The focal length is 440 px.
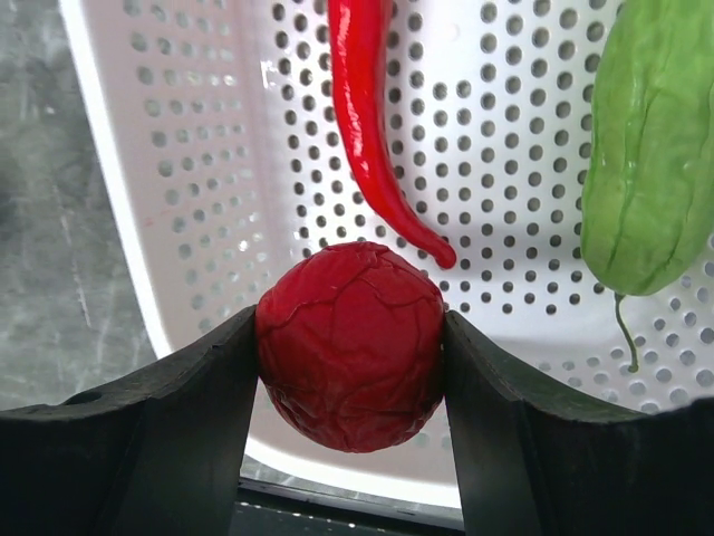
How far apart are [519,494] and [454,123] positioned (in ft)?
0.556

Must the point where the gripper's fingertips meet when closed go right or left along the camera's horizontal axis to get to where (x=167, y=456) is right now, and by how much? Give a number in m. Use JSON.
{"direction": "left", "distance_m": 0.030}

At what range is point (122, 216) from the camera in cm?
16.4

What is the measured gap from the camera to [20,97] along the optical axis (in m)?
0.260

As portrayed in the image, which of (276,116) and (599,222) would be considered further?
(276,116)

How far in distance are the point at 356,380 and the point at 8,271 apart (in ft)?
1.052

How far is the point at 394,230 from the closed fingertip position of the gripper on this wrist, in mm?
76

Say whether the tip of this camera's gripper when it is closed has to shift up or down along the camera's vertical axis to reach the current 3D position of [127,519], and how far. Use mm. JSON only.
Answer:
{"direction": "down", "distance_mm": 22}

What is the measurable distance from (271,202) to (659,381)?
199 millimetres

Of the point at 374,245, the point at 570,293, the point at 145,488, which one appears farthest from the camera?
the point at 570,293

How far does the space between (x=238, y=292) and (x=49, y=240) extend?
16.9cm

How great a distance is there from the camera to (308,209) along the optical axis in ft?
0.770

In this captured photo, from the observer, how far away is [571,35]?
182 millimetres

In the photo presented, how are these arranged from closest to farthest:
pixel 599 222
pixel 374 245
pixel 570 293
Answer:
pixel 374 245 < pixel 599 222 < pixel 570 293

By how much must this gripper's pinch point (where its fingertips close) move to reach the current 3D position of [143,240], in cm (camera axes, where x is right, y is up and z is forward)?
(-8.0, 2.8, 1.7)

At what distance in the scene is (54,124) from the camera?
0.261 meters

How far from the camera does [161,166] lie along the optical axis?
0.569 ft

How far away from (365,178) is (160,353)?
11.6cm

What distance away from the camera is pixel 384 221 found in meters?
0.212

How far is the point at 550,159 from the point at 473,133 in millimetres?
37

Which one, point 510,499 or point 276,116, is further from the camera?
point 276,116

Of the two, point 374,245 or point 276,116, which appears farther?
point 276,116

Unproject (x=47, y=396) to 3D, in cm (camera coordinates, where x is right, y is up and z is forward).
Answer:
(-25.3, -10.4, 34.5)

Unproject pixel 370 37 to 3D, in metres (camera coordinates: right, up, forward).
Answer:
(0.002, 0.092, 0.176)

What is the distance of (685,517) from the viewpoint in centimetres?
3.9

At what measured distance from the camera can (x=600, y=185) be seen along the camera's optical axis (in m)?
0.169

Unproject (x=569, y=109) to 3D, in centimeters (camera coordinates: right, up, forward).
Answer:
(9.0, 6.9, 19.2)
